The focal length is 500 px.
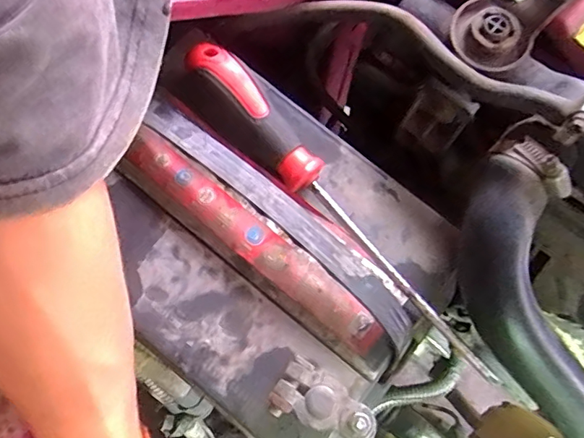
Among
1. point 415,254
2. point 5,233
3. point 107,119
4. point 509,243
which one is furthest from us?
point 415,254

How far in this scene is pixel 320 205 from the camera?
0.946 feet

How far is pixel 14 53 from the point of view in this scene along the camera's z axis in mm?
162

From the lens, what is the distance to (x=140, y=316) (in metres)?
0.279

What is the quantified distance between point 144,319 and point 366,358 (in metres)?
0.124

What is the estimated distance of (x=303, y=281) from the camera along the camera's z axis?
0.286 meters

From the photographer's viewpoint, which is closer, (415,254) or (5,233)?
(5,233)

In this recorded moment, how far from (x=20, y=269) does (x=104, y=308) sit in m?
0.045

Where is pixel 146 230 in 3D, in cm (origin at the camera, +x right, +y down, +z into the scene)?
(-8.4, 0.7, 29.1)

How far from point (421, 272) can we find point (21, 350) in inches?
8.18

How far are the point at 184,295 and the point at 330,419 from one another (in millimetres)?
103

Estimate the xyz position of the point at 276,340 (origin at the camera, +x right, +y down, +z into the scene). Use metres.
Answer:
(-0.009, 0.068, 0.279)

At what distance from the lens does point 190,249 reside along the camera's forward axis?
288 mm

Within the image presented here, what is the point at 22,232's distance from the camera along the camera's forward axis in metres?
0.193

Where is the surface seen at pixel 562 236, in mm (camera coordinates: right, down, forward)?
(165, 11, 307)

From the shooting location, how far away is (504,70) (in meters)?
0.273

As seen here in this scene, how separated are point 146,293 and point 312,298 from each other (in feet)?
0.306

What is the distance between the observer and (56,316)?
21.5cm

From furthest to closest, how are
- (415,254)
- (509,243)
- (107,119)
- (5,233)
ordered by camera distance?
(415,254), (509,243), (107,119), (5,233)

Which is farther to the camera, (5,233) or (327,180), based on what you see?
(327,180)

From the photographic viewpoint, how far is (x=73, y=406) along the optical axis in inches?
9.54

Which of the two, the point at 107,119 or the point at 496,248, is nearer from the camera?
the point at 107,119

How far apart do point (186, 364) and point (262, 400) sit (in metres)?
0.046
